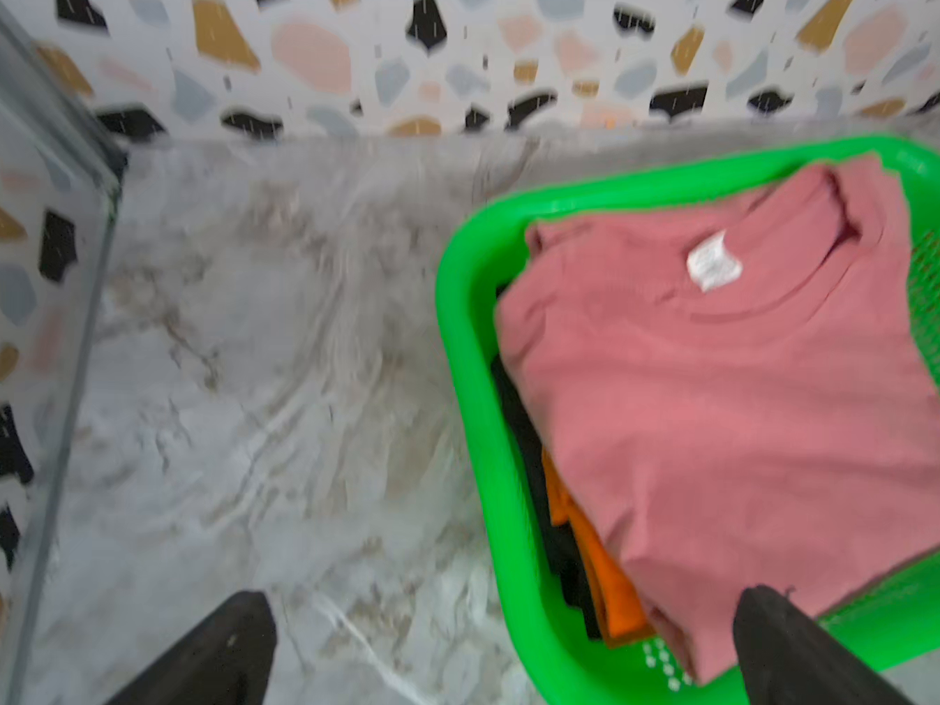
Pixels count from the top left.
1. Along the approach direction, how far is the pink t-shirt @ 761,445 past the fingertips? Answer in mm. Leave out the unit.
151
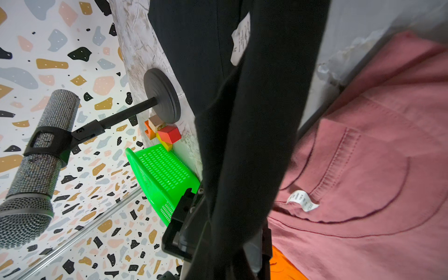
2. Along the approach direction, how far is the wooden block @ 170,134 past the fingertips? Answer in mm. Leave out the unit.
264
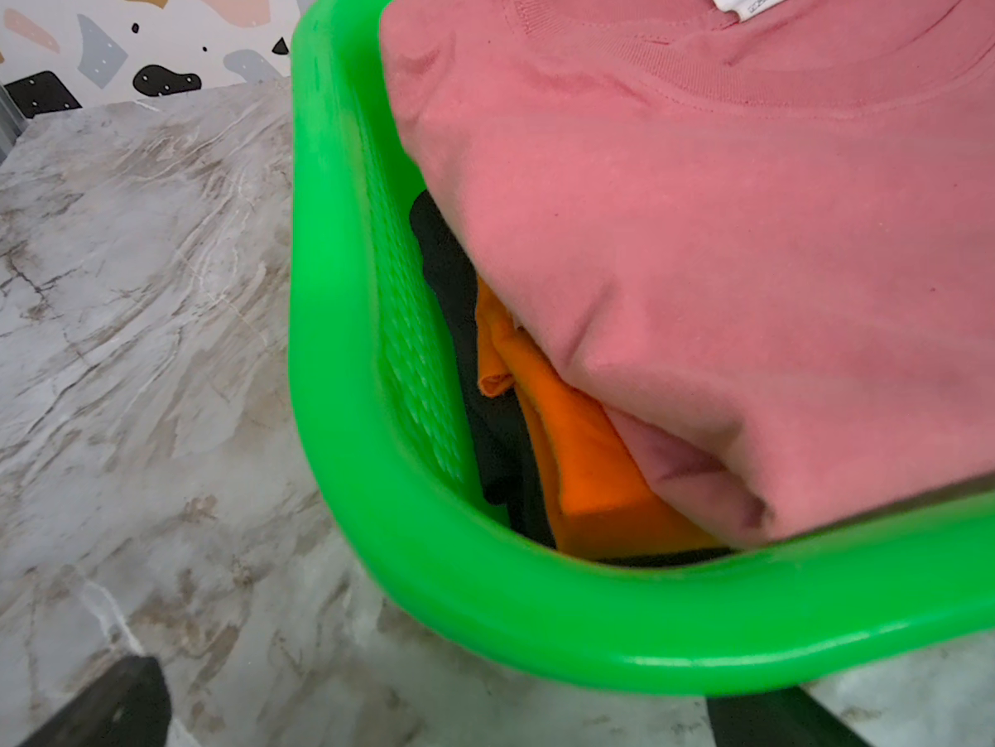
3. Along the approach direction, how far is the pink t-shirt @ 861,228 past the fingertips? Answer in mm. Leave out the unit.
78
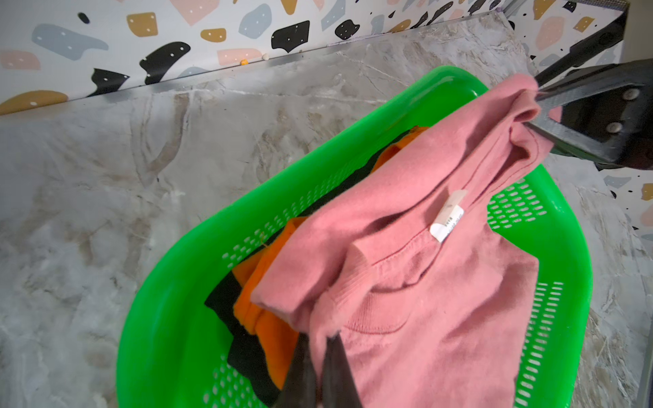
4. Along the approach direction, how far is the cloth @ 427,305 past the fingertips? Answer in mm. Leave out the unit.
63
